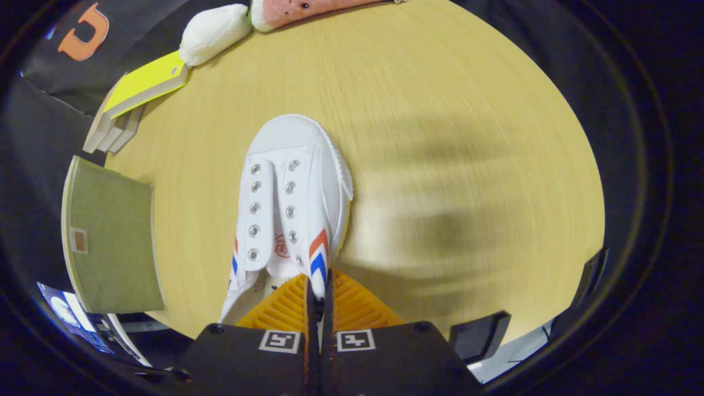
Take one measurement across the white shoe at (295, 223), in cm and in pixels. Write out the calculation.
Actual size ≈ 7.0 cm
Edges: (238, 215), (344, 231)
Size in the image = √((344 - 238)² + (231 - 215)²) = 107 px
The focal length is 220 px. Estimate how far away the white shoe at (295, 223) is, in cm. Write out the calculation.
Distance = focal length · actual size / size in the image = 220 · 7.0 / 107 = 14.4 cm
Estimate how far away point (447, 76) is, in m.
0.167
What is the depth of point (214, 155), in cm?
26.0
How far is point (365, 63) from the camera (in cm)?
20.9
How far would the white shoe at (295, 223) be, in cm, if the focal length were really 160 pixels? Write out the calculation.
Distance = focal length · actual size / size in the image = 160 · 7.0 / 107 = 10.5 cm
